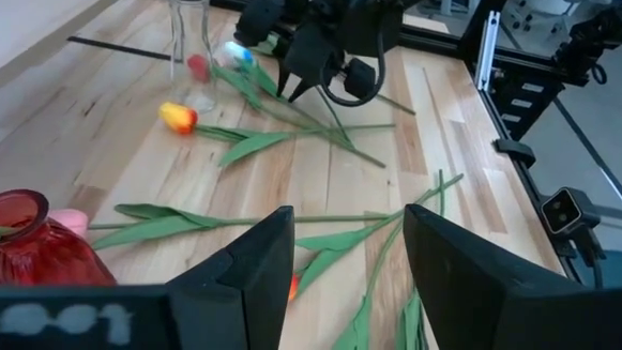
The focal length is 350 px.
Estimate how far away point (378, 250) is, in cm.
35.8
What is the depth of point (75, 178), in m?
0.347
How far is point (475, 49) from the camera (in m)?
0.688
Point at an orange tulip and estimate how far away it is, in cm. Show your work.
Location: (180, 116)
Opposite edges: (159, 112), (195, 124)
Apparent size = sqrt((195 - 159)^2 + (124 - 112)^2) = 38 px
Physical size: about 4.8 cm
Depth = focal length * physical size / apparent size = 350 * 4.8 / 38 = 44.2 cm
